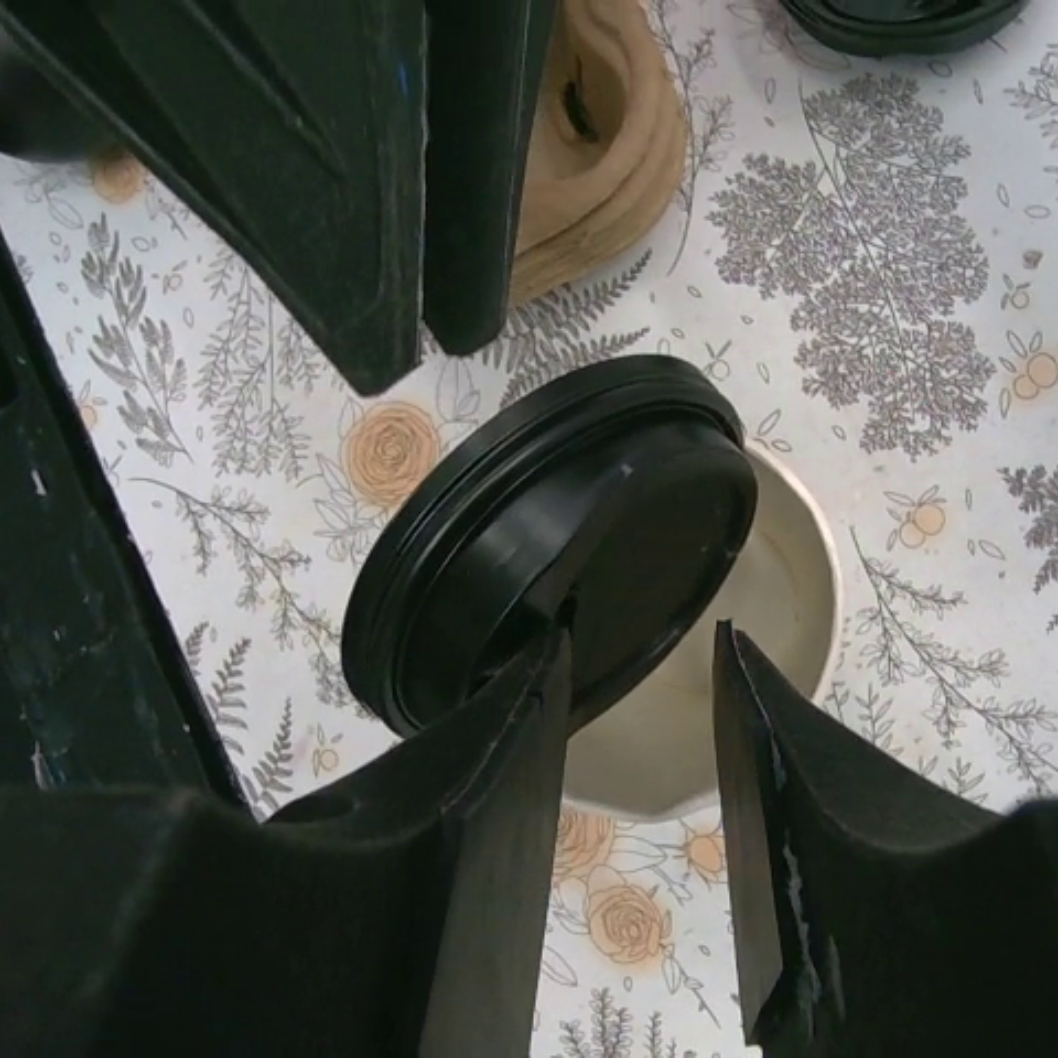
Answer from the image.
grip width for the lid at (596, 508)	0.08m
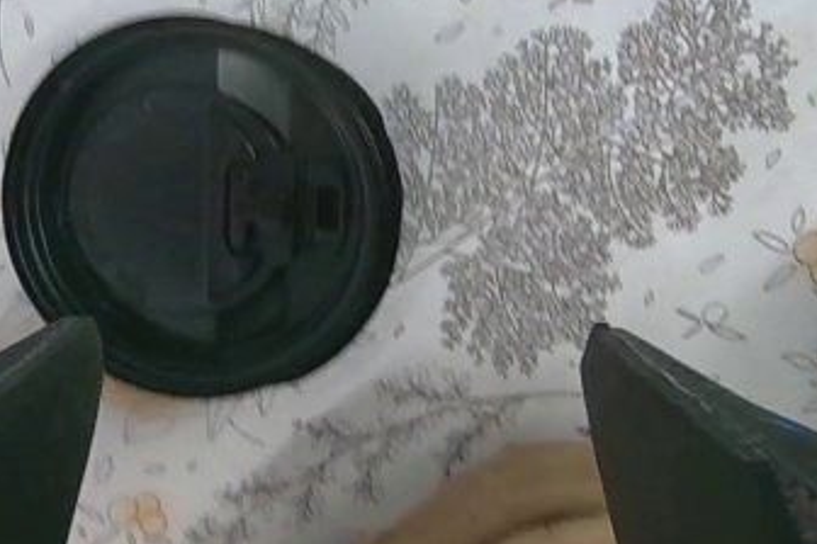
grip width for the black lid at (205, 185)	0.10m
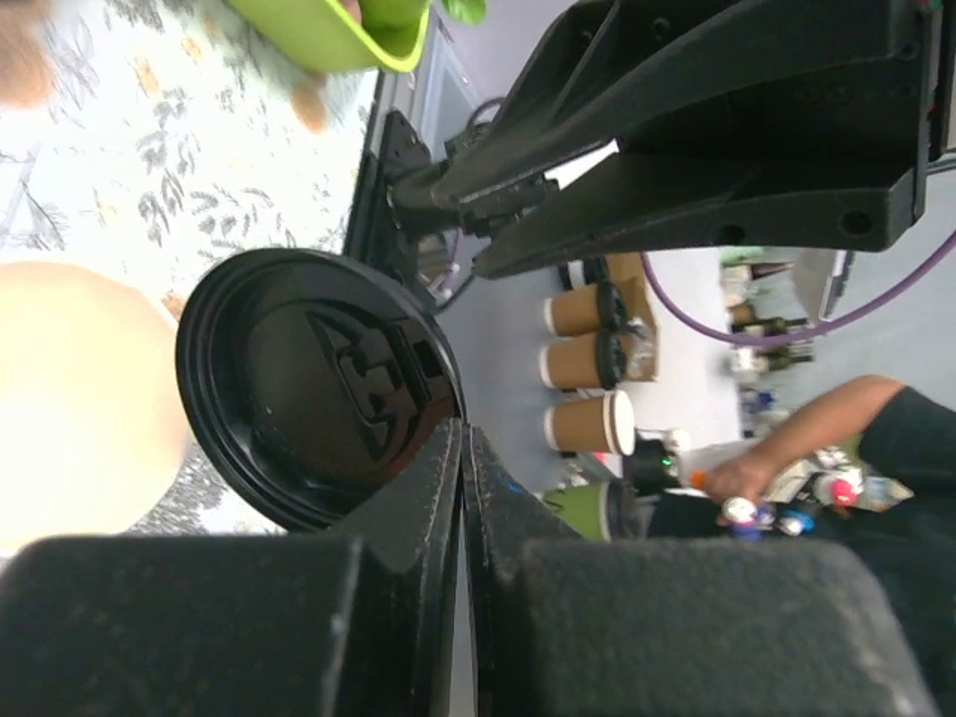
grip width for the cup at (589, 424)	0.07m
